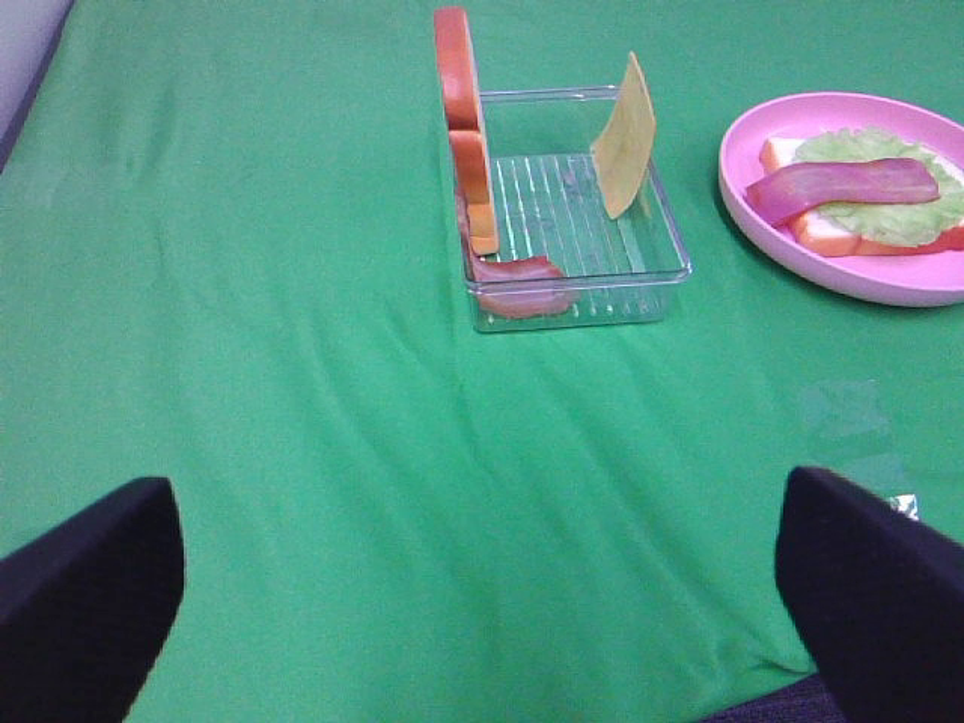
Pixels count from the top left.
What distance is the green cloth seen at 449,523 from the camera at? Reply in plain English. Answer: The green cloth seen at 449,523 sits 15.0 in from the camera.
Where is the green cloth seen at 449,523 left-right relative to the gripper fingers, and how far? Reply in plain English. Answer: The sideways correction needed to align the end effector with the green cloth seen at 449,523 is 0.5 in to the left.
